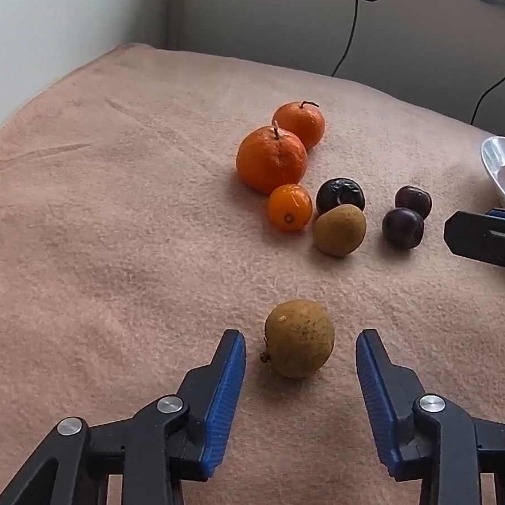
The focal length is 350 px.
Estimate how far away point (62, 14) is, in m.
0.19
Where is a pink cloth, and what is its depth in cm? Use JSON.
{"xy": [84, 263], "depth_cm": 13.9}
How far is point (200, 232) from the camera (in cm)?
16.8
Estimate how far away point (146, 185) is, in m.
0.18
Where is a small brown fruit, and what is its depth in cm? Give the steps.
Position in the image: (300, 339)
Endpoints: (295, 377), (302, 299)
Apparent size = √((302 − 295)² + (377 − 299)²) = 78 px
Physical size ≈ 2.9 cm
Depth = focal length × physical size ÷ apparent size = 350 × 2.9 ÷ 78 = 13.0 cm
